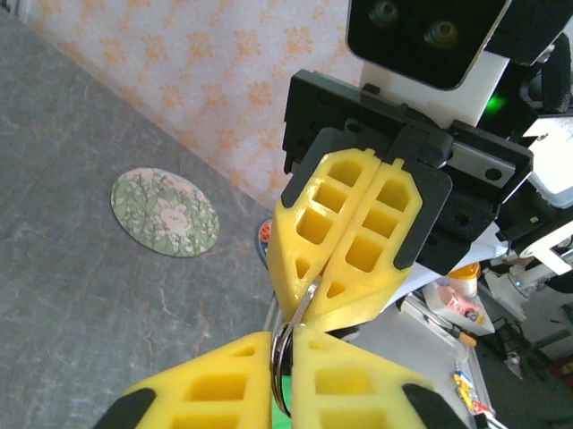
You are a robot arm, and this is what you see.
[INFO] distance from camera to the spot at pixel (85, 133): 0.563 m
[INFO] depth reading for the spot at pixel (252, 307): 0.556 m
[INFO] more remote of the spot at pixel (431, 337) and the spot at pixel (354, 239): the spot at pixel (431, 337)
